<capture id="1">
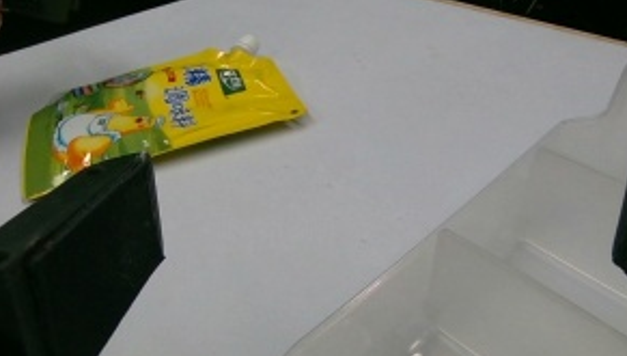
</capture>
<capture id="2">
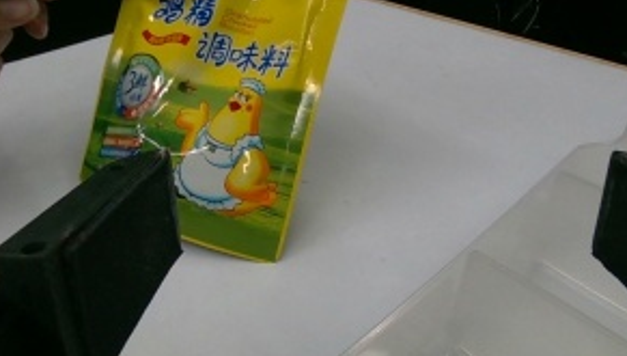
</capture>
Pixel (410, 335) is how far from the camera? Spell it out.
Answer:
Eighteen centimetres
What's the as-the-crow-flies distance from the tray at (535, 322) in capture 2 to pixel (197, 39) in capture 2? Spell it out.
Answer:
Twenty-three centimetres
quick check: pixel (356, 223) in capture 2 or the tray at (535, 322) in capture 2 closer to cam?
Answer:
The tray at (535, 322) in capture 2
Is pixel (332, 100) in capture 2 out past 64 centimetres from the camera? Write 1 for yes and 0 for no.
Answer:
0
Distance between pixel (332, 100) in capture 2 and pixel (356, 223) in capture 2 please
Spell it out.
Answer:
Sixteen centimetres
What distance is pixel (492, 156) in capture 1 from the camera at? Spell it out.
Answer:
Thirty-one centimetres
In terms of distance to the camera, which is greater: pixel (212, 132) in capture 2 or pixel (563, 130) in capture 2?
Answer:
Pixel (563, 130) in capture 2
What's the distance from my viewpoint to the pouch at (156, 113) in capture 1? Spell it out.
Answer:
Thirty-seven centimetres
